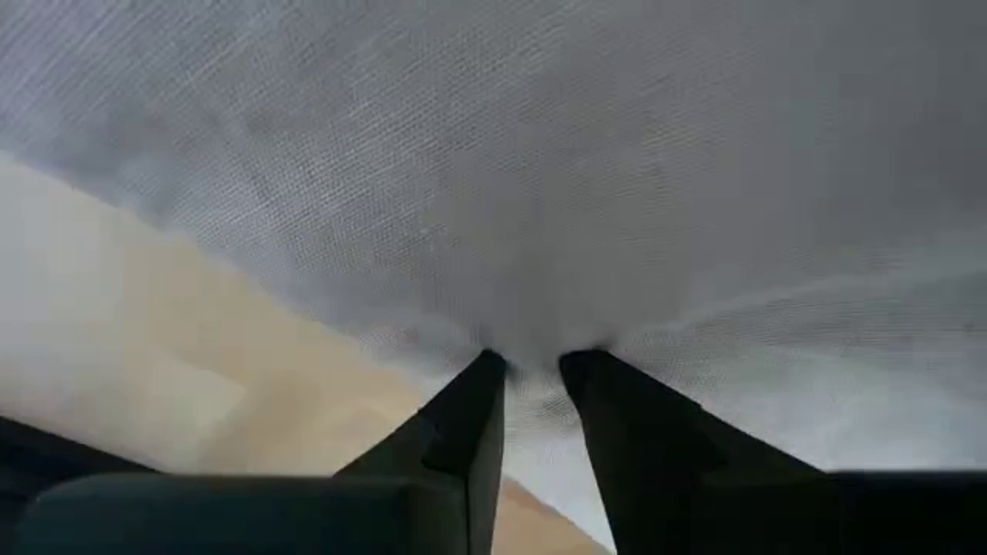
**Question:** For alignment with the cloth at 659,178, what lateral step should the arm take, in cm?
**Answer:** 1.6 centimeters right.

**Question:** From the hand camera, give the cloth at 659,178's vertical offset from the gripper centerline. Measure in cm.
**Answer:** 4.4 centimeters up.

